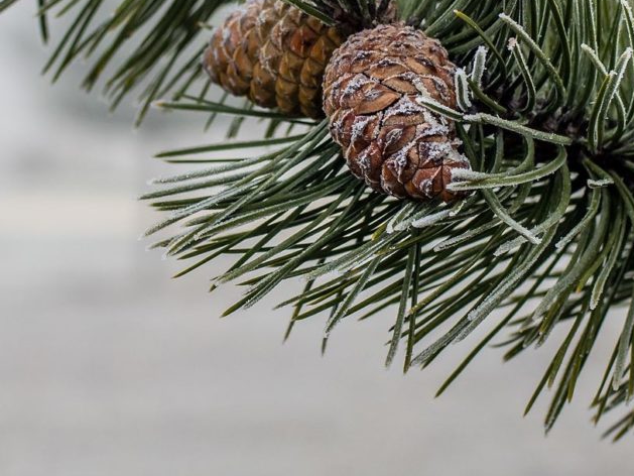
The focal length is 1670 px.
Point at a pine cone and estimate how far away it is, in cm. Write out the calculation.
Pixel: (394, 112)
Endpoints: (370, 29), (421, 199)
Apparent size = √((421 - 370)² + (199 - 29)²) = 177 px
True size ≈ 5.5 cm
Depth = focal length × true size / apparent size = 1670 × 5.5 / 177 = 51.9 cm
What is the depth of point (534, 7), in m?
0.539
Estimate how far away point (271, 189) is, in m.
0.556
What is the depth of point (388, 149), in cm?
51.6
